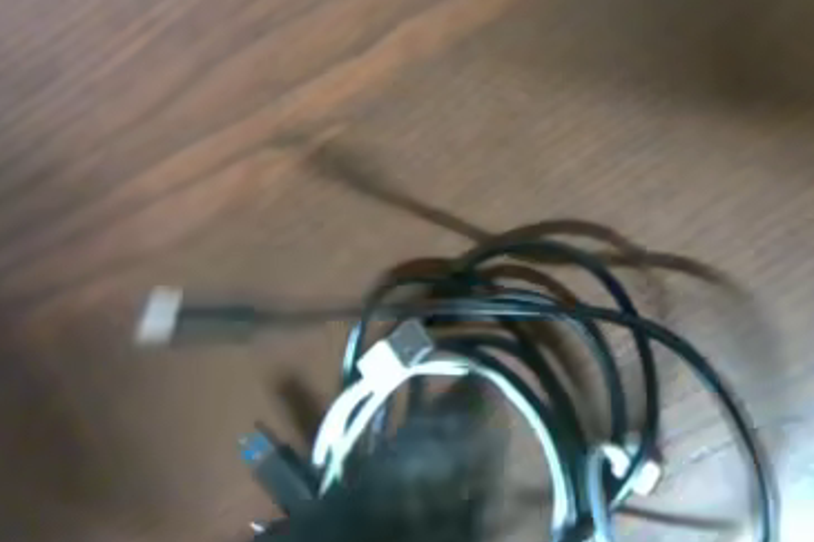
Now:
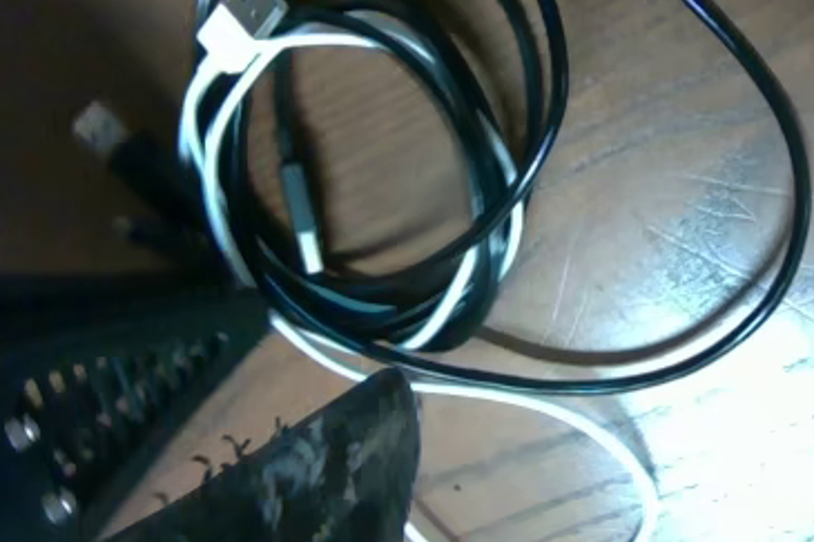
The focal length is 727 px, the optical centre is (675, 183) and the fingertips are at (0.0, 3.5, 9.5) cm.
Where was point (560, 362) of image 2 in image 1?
out of view
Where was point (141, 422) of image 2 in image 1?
out of view
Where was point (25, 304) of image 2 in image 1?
out of view
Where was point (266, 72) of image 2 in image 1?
[404, 391]
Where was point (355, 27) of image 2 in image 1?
[483, 359]
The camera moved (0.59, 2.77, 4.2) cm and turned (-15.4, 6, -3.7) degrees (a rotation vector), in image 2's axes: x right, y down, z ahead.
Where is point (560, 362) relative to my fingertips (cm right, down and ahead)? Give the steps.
Same point in image 1: out of view, so can't triangulate
Depth by eye ≈ 22.2 cm
Right of the camera = (x - centre x) × depth / focal length = (560 - 675) × 22.2 / 727 = -3.5 cm
Down from the camera = (y - centre y) × depth / focal length = (362 - 183) × 22.2 / 727 = 5.5 cm
From the fingertips = (right, down, depth) - fingertips = (-3.5, 5.5, 22.2) - (0.0, 3.5, 9.5) = (-3.5, 2.0, 12.7) cm
Between the fingers? no
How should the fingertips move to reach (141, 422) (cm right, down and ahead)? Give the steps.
Same point in image 1: out of view, so can't triangulate
Depth by eye ≈ 18.2 cm
Right of the camera ≈ -13.6 cm
Down from the camera ≈ 6.1 cm
From the fingertips = (right, down, depth) - fingertips = (-13.6, 6.1, 18.2) - (0.0, 3.5, 9.5) = (-13.6, 2.6, 8.7) cm
Between the fingers? no
